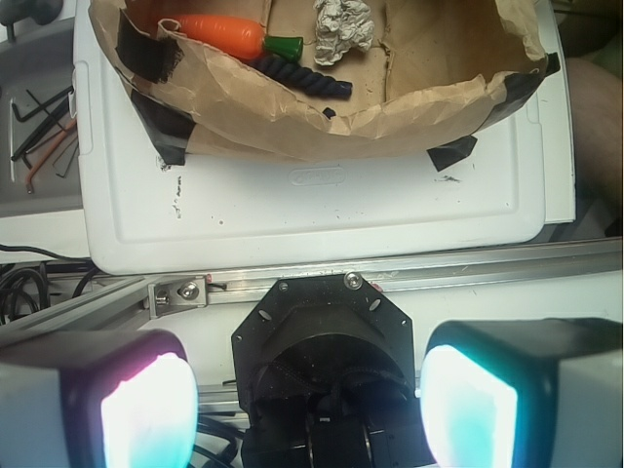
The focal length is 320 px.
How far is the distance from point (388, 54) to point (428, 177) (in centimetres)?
11.5

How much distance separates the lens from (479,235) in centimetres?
28.8

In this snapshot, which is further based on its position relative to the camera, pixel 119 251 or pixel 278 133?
pixel 119 251

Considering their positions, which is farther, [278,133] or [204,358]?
[204,358]

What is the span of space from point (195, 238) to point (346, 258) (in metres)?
0.14

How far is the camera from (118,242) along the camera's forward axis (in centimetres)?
29.0

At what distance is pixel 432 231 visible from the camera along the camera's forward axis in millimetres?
287

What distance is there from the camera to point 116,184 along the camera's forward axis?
28.8 cm

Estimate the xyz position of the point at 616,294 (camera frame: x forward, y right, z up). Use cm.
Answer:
(29.1, 32.5, -5.7)

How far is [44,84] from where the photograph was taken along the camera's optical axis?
0.981 ft

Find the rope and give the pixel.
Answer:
(303, 76)

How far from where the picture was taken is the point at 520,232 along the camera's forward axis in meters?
0.29

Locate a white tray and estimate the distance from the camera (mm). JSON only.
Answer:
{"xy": [322, 210], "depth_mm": 289}

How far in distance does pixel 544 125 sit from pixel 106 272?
1.434ft

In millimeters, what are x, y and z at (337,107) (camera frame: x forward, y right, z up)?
(280, 36, 115)

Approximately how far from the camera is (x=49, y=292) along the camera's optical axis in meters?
0.30

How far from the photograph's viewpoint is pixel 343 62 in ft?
0.91

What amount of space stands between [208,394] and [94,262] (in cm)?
16.6
